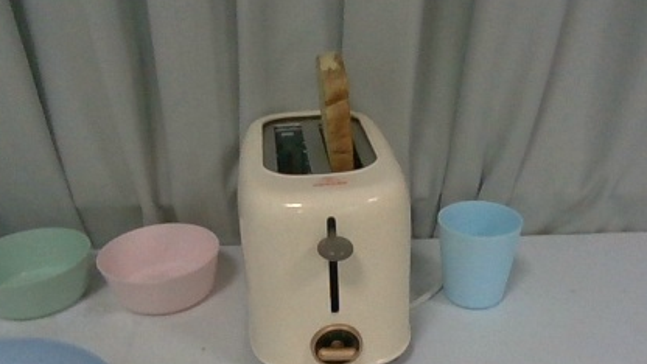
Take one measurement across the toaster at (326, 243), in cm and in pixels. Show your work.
True span ≈ 12.5 cm
Edge pixels: (241, 243), (409, 243)
Span in the image = 409 − 241 = 168 px
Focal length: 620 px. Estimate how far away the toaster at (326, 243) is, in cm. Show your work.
Distance from the camera = focal length × true span ÷ span in the image = 620 × 12.5 ÷ 168 = 46.1 cm
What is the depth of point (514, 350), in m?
0.538
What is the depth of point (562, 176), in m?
0.665
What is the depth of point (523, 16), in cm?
55.8
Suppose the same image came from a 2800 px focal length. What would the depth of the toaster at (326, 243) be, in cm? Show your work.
Distance from the camera = focal length × true span ÷ span in the image = 2800 × 12.5 ÷ 168 = 208.3 cm
